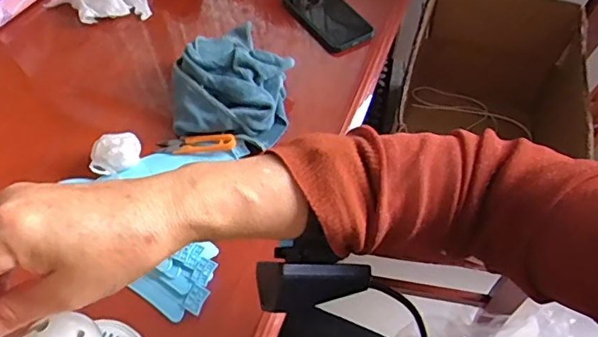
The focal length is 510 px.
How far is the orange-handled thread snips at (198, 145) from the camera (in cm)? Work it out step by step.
Edges: (159, 147), (237, 141)
Actual size ≈ 8.6 cm
Size in pixels = sqrt((237 - 159)^2 + (147 - 141)^2) = 78 px
Distance from the camera = focal length * actual size / size in pixels = 510 * 8.6 / 78 = 56.2 cm
